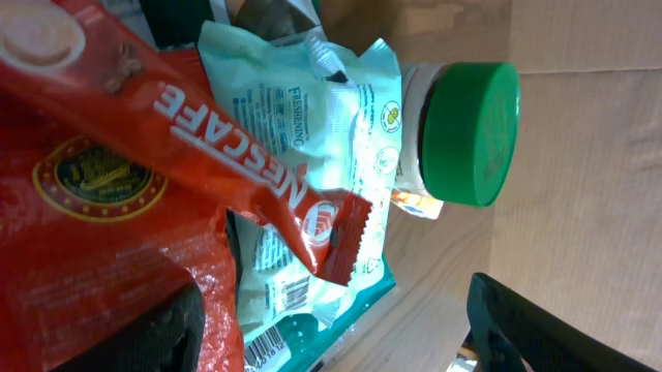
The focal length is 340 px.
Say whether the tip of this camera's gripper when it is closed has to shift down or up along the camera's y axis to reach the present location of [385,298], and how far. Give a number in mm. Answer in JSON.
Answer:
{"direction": "down", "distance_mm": 62}

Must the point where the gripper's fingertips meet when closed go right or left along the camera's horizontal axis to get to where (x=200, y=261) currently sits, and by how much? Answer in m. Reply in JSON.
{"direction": "left", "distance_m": 0.037}

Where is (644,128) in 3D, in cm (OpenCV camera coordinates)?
(35.4, -6.3, 37.1)

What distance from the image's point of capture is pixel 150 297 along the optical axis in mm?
90

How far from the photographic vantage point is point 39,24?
0.073m

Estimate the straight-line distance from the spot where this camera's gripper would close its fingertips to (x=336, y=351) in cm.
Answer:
17.0

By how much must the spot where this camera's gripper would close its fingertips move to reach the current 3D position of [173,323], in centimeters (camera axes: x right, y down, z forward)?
(-3.6, -0.2, -1.6)

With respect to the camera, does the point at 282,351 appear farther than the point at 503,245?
No

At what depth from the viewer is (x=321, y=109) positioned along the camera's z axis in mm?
119

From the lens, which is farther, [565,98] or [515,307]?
[565,98]

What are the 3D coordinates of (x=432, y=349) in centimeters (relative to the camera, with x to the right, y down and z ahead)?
(13.0, 20.4, 41.2)

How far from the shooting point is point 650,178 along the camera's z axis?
38.5 cm

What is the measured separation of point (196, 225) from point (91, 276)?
0.027 meters

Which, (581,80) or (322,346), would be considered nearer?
(322,346)

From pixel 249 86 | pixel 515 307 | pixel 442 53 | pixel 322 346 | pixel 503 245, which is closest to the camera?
pixel 515 307

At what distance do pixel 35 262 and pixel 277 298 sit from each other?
8.1 centimetres

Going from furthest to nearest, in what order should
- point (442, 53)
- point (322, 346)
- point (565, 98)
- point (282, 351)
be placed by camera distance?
point (565, 98) > point (442, 53) > point (322, 346) > point (282, 351)

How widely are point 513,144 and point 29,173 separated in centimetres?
19.3

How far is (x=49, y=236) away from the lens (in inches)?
3.11

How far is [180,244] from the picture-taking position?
9.4cm

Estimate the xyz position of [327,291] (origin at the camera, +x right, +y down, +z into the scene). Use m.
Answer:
(0.000, 0.050, 0.156)

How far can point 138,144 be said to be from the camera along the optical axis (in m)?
0.084

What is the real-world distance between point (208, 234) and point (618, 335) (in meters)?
0.621

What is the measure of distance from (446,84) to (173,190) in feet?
0.376

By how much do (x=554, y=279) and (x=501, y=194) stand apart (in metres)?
0.152

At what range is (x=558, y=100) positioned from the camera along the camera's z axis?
41.4cm

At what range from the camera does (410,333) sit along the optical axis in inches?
13.49
